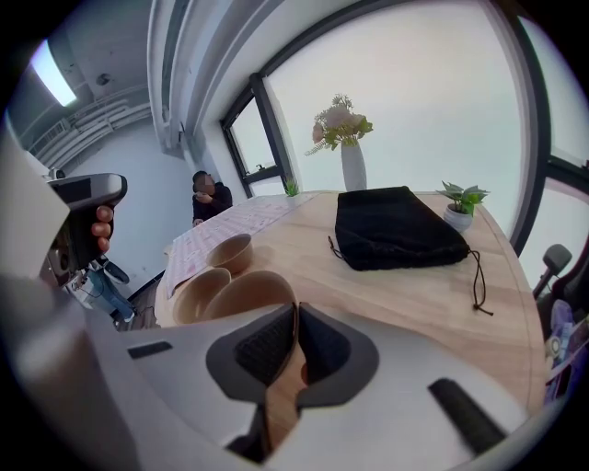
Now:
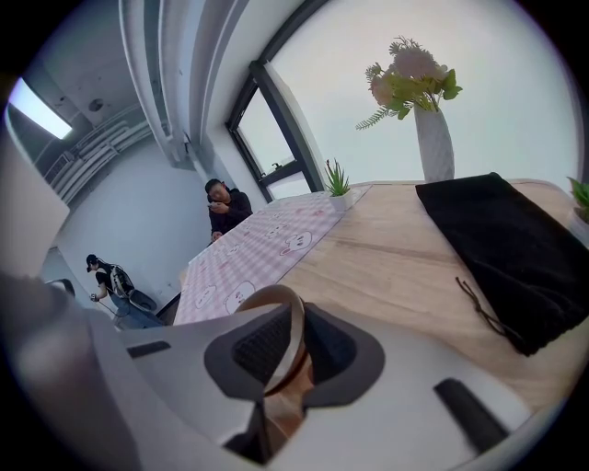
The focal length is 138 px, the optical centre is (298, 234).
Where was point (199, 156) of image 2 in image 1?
[190, 147]
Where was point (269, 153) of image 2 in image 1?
[255, 154]
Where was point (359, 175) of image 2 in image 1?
[325, 184]
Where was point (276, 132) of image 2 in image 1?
[263, 138]
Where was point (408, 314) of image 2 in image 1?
[297, 248]
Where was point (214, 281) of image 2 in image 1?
[200, 249]
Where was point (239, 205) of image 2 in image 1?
[222, 198]
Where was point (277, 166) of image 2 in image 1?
[260, 167]
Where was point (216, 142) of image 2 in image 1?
[209, 136]
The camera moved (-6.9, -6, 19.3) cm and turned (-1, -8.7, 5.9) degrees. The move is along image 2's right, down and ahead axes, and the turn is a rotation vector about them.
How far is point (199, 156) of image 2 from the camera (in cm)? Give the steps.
In image 1: (190, 147)
Lens distortion: too large to triangulate
Depth: about 173.4 cm
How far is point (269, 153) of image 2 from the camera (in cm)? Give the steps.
In image 1: (255, 154)
Lens distortion: too large to triangulate
Depth: about 133.8 cm
